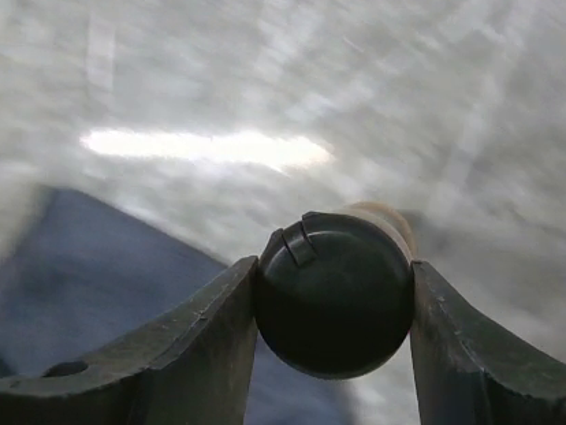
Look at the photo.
<question>What depth does the camera see the point at (159, 358) at? (Unit: inches)</question>
<answer>Roughly 3.3 inches.</answer>
<question>Given 5 inches, is the point at (393, 58) nearer the camera than that?</question>
<answer>No.</answer>
<question>quick check: the point at (224, 301) or the point at (155, 301) closer to cam?</question>
<answer>The point at (224, 301).</answer>
